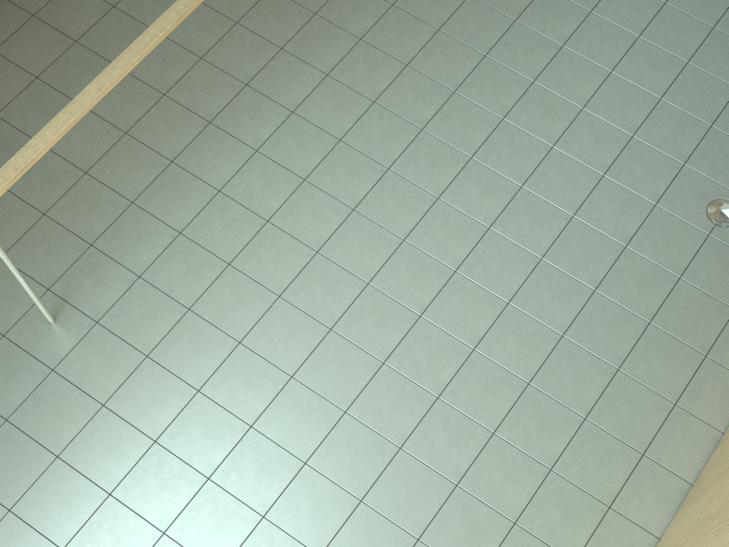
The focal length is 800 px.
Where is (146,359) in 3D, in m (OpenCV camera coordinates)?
(-1.07, 0.42, 3.97)

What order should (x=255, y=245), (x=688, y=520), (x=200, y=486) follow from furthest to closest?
(x=255, y=245), (x=200, y=486), (x=688, y=520)

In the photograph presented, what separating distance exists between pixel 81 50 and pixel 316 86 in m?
1.35

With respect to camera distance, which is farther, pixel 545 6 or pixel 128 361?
pixel 545 6

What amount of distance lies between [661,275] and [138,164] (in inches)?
111

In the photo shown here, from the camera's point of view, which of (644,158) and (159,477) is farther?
(644,158)

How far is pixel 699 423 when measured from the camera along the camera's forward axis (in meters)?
3.76

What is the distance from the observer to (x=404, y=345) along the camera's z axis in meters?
4.01

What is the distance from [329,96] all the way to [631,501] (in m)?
2.78

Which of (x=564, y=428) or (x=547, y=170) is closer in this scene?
(x=564, y=428)

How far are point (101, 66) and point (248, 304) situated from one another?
1.76 metres

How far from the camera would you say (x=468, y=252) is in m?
4.30

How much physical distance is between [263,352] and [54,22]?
2.46 metres

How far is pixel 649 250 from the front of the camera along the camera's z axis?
4305mm

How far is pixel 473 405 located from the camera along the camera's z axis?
3.83 m

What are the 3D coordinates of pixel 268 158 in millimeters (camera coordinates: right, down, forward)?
(-516, -583, 4638)

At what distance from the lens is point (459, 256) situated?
4.29 metres

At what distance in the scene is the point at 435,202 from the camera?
4478 mm

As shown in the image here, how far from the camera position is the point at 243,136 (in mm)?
4719

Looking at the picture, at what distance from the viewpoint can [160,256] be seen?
430 centimetres

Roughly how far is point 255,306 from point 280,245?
1.24 ft

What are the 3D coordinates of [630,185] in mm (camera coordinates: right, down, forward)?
(1436, -450, 4530)

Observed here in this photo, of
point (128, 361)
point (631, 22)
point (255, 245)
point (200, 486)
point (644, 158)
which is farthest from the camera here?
point (631, 22)
